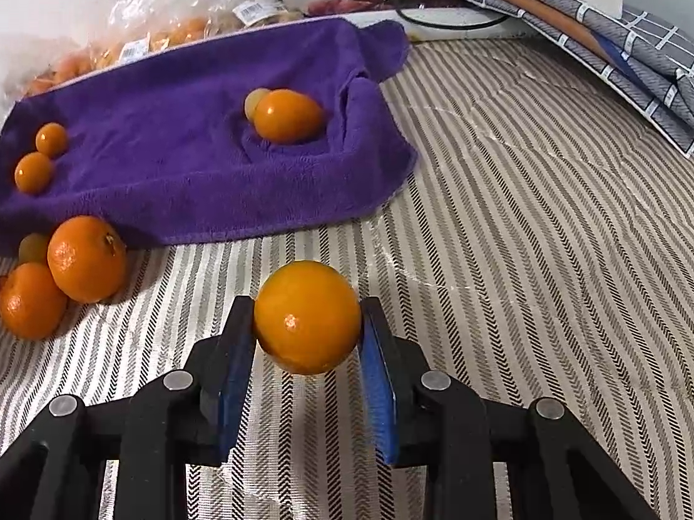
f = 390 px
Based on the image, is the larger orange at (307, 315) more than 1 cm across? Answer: yes
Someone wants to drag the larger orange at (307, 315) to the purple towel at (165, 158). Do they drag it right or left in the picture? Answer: left
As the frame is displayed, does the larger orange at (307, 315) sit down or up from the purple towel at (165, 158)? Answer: down
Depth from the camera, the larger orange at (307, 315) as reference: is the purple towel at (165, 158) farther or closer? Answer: farther
